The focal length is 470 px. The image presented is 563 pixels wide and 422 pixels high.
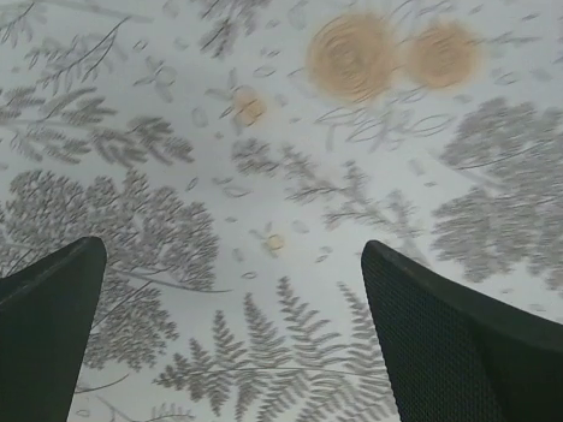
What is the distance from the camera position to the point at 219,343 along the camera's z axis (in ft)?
0.801

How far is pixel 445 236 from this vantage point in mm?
241

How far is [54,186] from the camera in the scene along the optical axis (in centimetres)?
21.6

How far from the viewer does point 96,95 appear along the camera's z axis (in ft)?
0.683

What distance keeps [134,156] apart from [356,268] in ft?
0.399

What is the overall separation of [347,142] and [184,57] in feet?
0.278

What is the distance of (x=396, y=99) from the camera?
222 millimetres

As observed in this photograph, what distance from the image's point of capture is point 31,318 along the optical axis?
0.096 meters

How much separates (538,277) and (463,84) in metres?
0.105

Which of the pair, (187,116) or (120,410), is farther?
(120,410)

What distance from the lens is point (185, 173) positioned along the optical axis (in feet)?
0.725

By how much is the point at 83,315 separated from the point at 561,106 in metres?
0.225

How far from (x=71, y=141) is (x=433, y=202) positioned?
17.5 centimetres

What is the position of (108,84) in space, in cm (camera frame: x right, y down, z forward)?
(-7.9, -5.8, 20.7)

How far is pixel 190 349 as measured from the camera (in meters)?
0.243

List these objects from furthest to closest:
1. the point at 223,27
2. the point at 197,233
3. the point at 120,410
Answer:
the point at 120,410 → the point at 197,233 → the point at 223,27

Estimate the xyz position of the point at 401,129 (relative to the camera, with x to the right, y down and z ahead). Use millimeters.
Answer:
(55, -38, 225)

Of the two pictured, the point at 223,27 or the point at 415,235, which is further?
the point at 415,235

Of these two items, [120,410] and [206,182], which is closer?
[206,182]

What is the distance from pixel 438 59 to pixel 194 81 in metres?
0.111

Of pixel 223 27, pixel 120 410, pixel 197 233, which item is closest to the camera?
pixel 223 27

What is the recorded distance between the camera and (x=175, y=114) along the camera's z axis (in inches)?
8.41

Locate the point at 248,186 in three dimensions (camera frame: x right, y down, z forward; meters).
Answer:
(-0.016, -0.012, 0.225)
